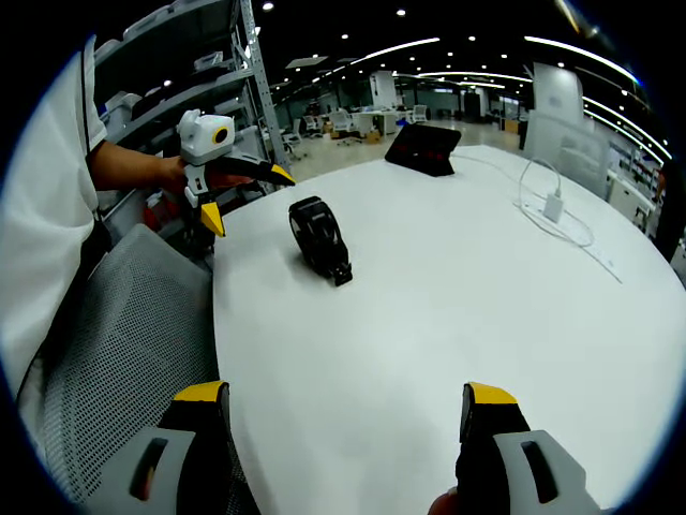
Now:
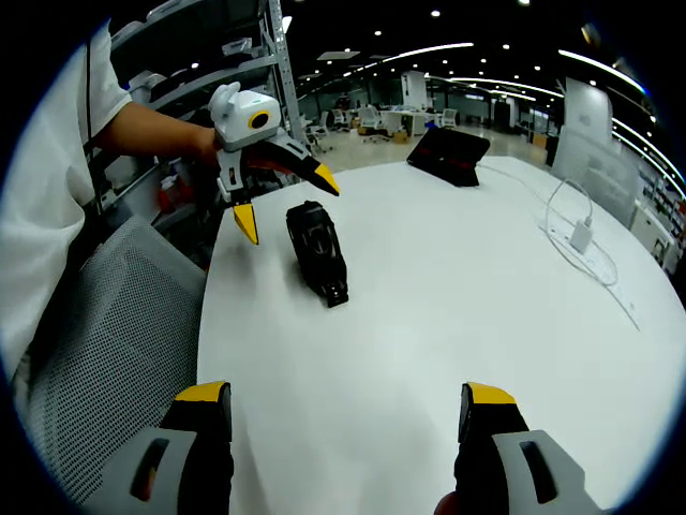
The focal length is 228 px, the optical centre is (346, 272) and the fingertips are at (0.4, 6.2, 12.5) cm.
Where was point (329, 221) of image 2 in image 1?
[329, 211]
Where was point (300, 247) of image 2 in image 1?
[304, 235]
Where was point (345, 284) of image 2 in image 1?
[348, 264]
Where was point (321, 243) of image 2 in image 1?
[325, 228]
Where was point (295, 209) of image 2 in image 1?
[297, 204]
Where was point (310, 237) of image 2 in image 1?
[315, 225]
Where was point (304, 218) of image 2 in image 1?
[307, 209]
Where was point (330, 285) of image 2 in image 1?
[335, 267]
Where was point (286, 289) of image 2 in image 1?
[291, 277]
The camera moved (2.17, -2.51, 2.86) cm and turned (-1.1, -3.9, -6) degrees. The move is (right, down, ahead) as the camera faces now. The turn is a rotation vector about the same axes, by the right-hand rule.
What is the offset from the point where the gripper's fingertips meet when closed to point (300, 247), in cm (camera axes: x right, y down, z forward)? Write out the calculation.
In image 1: (304, 235)
Lens distortion: small
Corrected for the turn = (304, 235) rotated by (1.1, 3.9, 6) degrees = (324, 228)
Shift in x = 324 - 300 = 24 px
Pixels from centre = 324 - 346 = -22 px
Depth = (focal length × move right - pixels from centre × move ahead) / shift = (228 × 2.17 - (-22) × 2.86) / 24 = (494.76 - (-62.92)) / 24 = 557.68 / 24 = 23.2 cm
Right of the camera = (x - centre x) × depth / focal length = (300 - 346) × 23.2 / 228 = -4.7 cm
Down from the camera = (y - centre y) × depth / focal length = (247 - 272) × 23.2 / 228 = -2.5 cm
From the fingertips = (right, down, depth) - fingertips = (-4.7, -2.5, 23.2) - (0.4, 6.2, 12.5) = (-5.1, -8.7, 10.7) cm
Between the fingers? no
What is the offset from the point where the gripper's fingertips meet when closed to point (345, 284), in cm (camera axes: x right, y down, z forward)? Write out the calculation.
In image 1: (348, 264)
Lens distortion: small
Corrected for the turn = (348, 264) rotated by (1.1, 3.9, 6) degrees = (365, 261)
Shift in y = 261 - 284 = -23 px
Pixels from centre = 261 - 272 = -11 px
Depth = (focal length × move down - pixels from centre × move ahead) / shift = (228 × (-2.51) - (-11) × 2.86) / (-23) = (-572.28 - (-31.46)) / (-23) = -540.82 / (-23) = 23.5 cm
Right of the camera = (x - centre x) × depth / focal length = (345 - 346) × 23.5 / 228 = -0.1 cm
Down from the camera = (y - centre y) × depth / focal length = (284 - 272) × 23.5 / 228 = 1.2 cm
From the fingertips = (right, down, depth) - fingertips = (-0.1, 1.2, 23.5) - (0.4, 6.2, 12.5) = (-0.5, -5.0, 11.0) cm
Between the fingers? no
